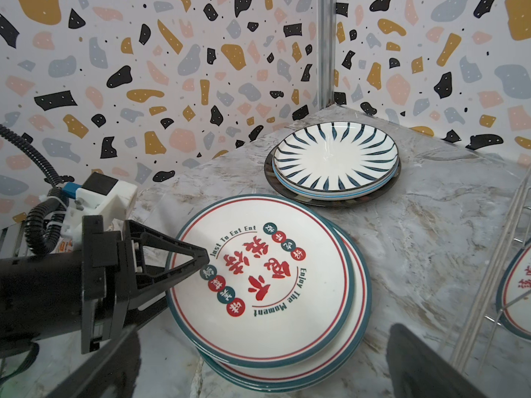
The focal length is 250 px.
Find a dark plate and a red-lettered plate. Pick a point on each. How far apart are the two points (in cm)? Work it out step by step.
Dark plate: at (341, 203), depth ≈ 35.3 cm
Red-lettered plate: at (261, 309), depth ≈ 25.1 cm
Difference across the image ≈ 14.7 cm
Depth difference = 35.3 - 25.1 = 10.2 cm
Straight-line distance = √(difference across the image² + depth difference²) = √(14.7² + 10.2²) = 17.9 cm
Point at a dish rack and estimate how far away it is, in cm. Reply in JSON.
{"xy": [487, 343], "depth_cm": 22.7}
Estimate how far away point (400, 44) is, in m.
0.508
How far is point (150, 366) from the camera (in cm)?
25.2
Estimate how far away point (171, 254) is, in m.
0.268
